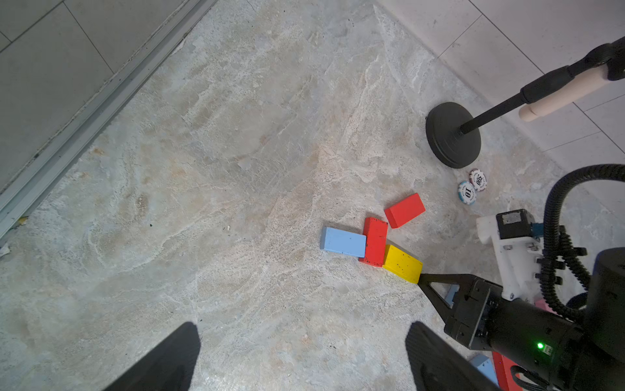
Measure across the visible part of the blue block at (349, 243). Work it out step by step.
Actual size ≈ 6.2 cm
Edge pixels: (321, 237), (365, 247)
Size in pixels = √((365 - 321)² + (247 - 237)²) = 45 px
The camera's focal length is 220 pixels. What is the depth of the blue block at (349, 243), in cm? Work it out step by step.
Distance = focal length · actual size / size in pixels = 220 · 6.2 / 45 = 30.3 cm
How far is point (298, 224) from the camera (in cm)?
28.2
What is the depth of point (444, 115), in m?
0.375
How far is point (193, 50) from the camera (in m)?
0.282
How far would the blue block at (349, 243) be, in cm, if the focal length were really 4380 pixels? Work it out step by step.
Distance = focal length · actual size / size in pixels = 4380 · 6.2 / 45 = 603.5 cm
